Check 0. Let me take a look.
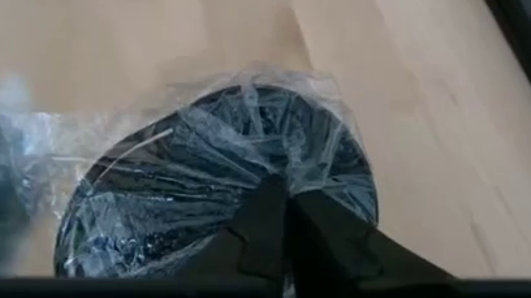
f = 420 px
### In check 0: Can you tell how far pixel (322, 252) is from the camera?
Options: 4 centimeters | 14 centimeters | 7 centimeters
7 centimeters

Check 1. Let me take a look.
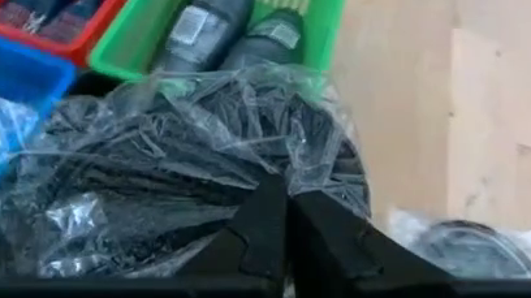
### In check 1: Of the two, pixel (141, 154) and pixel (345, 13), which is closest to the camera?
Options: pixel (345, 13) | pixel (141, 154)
pixel (141, 154)

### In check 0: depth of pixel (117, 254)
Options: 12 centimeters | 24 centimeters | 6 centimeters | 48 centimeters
12 centimeters

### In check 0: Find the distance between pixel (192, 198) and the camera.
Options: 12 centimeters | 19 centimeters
12 centimeters

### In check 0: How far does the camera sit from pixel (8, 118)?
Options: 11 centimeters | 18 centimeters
18 centimeters

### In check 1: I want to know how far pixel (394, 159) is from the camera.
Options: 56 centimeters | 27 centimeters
27 centimeters

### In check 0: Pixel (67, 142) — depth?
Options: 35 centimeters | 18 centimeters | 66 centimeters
18 centimeters

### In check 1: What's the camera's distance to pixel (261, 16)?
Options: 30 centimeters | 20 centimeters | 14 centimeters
30 centimeters

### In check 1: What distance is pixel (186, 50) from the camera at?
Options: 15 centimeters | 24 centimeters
24 centimeters

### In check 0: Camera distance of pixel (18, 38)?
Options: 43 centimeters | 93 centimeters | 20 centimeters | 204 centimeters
20 centimeters

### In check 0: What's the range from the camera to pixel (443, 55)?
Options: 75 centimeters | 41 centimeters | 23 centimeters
23 centimeters

